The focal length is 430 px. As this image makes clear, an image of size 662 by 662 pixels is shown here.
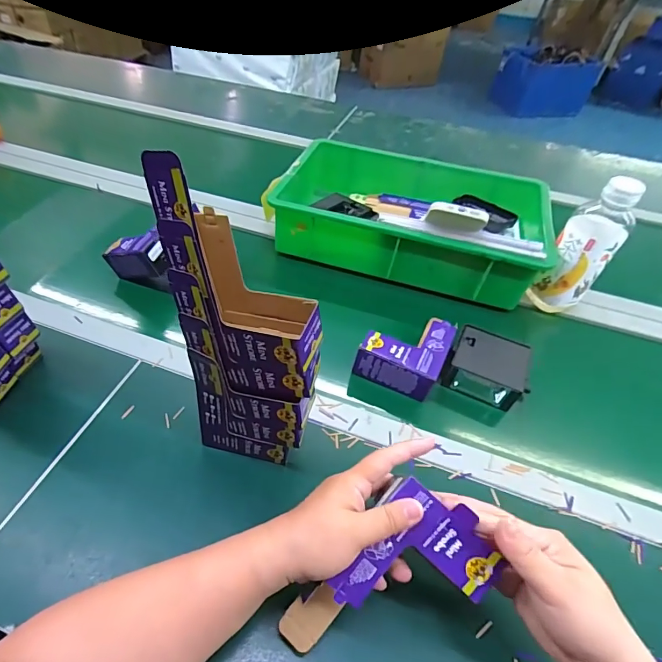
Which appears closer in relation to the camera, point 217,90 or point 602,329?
point 602,329

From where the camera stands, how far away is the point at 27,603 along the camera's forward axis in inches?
12.11

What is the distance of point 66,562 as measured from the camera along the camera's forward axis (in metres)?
0.332

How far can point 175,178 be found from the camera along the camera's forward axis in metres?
0.257

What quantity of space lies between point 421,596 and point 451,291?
441 mm

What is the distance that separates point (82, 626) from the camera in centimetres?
24.9

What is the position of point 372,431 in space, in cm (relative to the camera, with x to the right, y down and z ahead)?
(4.6, 11.7, 49.0)

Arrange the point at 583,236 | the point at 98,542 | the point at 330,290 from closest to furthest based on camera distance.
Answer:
1. the point at 98,542
2. the point at 583,236
3. the point at 330,290

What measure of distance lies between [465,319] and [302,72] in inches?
61.69

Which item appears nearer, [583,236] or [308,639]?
[308,639]

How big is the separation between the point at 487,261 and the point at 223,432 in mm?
433

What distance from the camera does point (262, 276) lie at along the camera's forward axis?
0.738 metres

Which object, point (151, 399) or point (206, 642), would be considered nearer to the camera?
point (206, 642)

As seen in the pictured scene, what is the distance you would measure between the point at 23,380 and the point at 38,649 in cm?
33.1

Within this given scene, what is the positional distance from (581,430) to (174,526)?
61.4cm

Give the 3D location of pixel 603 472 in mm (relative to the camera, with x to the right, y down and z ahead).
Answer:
(396, 212, 665)

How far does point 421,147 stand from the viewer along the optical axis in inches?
42.24

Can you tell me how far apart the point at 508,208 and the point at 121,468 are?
0.749m

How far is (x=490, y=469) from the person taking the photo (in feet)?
1.564

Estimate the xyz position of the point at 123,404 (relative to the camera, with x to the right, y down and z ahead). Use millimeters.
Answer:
(-242, 86, 462)

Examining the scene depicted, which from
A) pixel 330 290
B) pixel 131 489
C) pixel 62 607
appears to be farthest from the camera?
pixel 330 290

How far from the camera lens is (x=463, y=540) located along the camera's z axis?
321 mm

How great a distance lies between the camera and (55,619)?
251 mm
